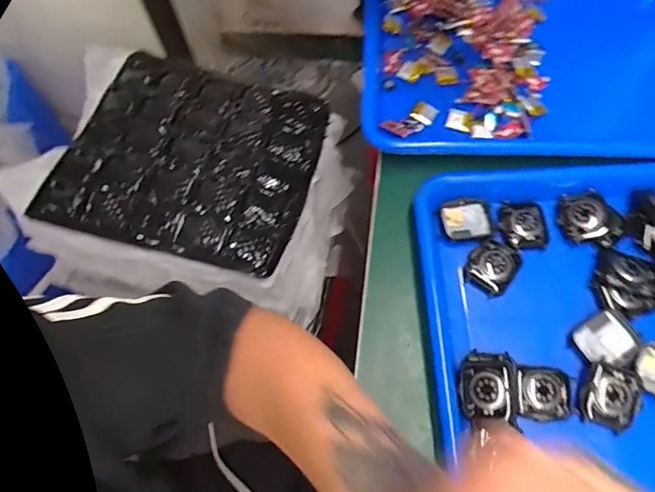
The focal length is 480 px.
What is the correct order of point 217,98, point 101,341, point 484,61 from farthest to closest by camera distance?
point 217,98 > point 484,61 > point 101,341

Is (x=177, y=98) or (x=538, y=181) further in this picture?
(x=177, y=98)

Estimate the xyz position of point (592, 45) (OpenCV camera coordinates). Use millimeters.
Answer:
(320, -242, 576)

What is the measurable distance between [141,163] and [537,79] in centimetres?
43.5

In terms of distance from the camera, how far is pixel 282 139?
23.05 inches

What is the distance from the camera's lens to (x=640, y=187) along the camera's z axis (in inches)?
16.00

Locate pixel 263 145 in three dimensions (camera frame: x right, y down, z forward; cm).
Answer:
(-7.6, -12.1, 57.1)

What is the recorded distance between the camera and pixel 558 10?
0.551 m

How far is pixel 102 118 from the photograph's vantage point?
61.6 centimetres

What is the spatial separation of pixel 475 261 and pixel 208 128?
14.40 inches

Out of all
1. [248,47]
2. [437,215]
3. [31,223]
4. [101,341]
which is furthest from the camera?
[248,47]

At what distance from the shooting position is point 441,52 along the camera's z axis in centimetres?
48.4

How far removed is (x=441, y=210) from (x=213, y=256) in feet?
0.787

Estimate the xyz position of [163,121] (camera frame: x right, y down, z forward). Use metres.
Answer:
(-0.204, -0.155, 0.593)

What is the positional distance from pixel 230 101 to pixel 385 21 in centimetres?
22.0

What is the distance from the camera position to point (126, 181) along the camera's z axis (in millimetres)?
547

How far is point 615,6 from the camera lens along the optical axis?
52.9cm

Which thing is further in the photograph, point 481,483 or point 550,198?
point 550,198

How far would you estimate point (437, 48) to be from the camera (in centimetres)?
48.6

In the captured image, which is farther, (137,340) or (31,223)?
(31,223)

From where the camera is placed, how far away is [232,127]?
0.582m

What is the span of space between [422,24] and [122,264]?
1.366 ft

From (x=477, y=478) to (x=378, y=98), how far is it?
0.391 meters
